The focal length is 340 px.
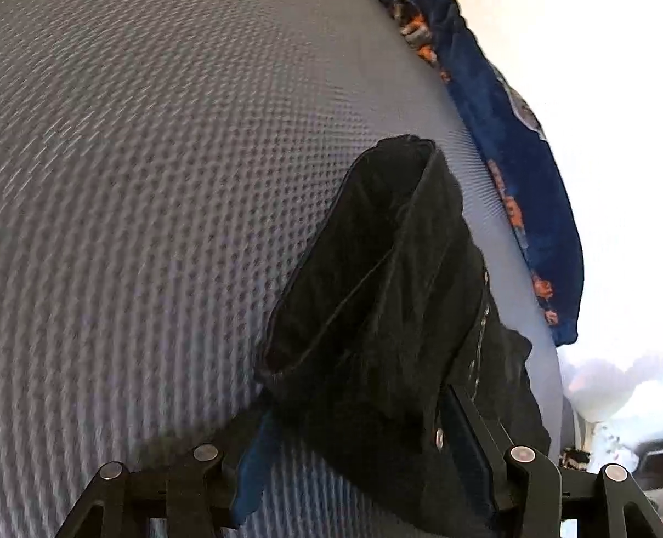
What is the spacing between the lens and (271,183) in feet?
0.462

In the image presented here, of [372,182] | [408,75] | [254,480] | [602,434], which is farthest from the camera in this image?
[602,434]

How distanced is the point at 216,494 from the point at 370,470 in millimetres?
79

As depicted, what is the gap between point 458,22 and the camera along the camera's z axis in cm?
33.2

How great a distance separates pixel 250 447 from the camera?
0.078m

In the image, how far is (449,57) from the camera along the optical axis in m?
0.365

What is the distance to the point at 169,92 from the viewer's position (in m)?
0.110

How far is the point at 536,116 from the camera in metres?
0.405

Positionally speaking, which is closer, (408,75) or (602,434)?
(408,75)

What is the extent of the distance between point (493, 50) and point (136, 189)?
533mm

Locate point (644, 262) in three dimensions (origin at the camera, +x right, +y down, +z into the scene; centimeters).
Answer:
(67.2, -3.4, 49.7)

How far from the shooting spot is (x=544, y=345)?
55.5cm

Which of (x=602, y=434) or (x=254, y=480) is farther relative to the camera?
(x=602, y=434)

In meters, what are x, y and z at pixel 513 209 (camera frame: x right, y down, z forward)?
(0.282, -0.099, 0.472)

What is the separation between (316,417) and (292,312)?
0.040 m

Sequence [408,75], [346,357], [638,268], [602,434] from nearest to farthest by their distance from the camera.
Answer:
[346,357], [408,75], [638,268], [602,434]

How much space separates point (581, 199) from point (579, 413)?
34.83 inches

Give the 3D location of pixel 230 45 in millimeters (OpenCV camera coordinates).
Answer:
(-53, -113, 137)

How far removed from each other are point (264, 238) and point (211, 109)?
0.060 metres

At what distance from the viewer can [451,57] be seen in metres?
0.363

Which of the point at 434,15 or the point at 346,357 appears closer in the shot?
the point at 346,357

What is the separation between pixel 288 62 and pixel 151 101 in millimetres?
96

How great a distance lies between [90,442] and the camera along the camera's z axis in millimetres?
66
